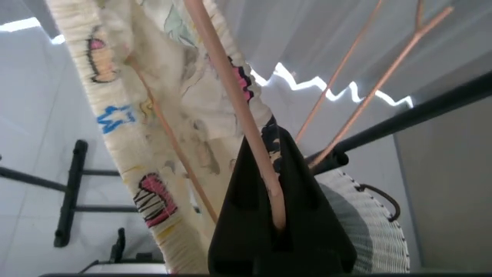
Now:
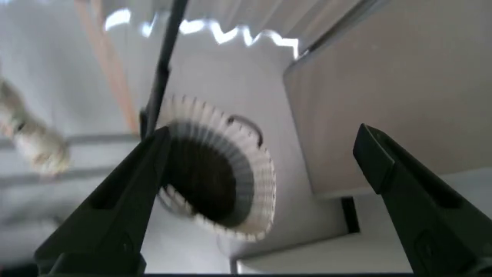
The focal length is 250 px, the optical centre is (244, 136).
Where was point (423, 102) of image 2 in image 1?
out of view
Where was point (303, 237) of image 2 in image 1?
out of view
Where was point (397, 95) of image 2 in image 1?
out of view
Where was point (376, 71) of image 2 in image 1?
out of view
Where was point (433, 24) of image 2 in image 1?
out of view
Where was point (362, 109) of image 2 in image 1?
out of view
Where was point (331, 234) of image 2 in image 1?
out of view
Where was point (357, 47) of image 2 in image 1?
out of view
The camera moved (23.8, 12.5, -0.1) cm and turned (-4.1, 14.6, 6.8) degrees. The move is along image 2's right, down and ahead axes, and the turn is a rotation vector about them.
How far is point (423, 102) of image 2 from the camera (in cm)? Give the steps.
Match in image 1: out of view, so can't triangulate
Depth by eye ≈ 96.4 cm
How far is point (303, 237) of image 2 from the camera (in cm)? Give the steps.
Match in image 1: out of view, so can't triangulate
Depth by eye ≈ 140.7 cm
